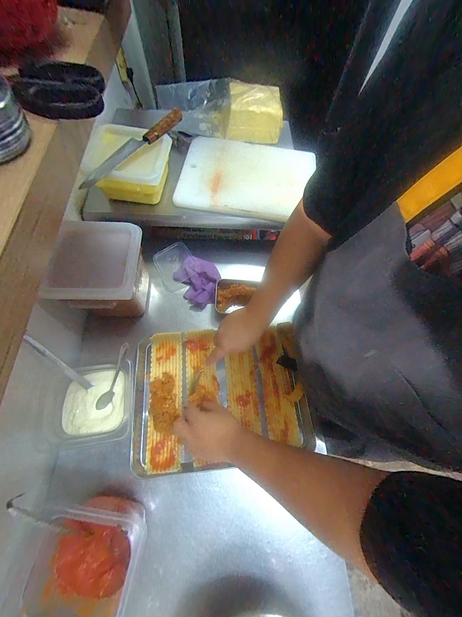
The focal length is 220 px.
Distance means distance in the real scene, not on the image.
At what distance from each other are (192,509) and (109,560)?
153 mm

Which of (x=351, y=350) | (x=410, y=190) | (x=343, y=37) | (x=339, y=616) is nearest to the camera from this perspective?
(x=410, y=190)

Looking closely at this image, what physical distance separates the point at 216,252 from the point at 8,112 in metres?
0.57

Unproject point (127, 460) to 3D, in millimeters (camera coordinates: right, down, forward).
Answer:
(-227, 333, 490)

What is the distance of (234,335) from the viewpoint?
45.5 centimetres

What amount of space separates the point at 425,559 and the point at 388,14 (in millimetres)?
1142

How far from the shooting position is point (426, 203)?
181 mm

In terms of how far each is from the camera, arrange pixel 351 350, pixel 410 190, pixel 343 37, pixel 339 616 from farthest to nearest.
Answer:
pixel 343 37 → pixel 339 616 → pixel 351 350 → pixel 410 190

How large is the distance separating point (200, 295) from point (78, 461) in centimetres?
46.0

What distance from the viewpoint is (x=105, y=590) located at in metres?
0.37

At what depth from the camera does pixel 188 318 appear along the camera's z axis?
0.63 m

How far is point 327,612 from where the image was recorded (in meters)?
0.42

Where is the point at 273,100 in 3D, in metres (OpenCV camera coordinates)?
(0.131, -0.636, 0.684)

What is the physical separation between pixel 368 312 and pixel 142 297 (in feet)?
1.83

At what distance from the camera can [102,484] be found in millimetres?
474

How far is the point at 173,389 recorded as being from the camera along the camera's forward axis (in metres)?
0.54

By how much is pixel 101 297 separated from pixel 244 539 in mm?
563

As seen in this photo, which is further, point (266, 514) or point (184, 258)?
point (184, 258)

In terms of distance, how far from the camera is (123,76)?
2.575 ft

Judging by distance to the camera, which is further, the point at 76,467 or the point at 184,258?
the point at 184,258

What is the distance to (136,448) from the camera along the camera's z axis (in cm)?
50.5

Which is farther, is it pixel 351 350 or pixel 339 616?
pixel 339 616

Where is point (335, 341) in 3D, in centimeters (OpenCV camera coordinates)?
(13.2, 4.2, 28.4)
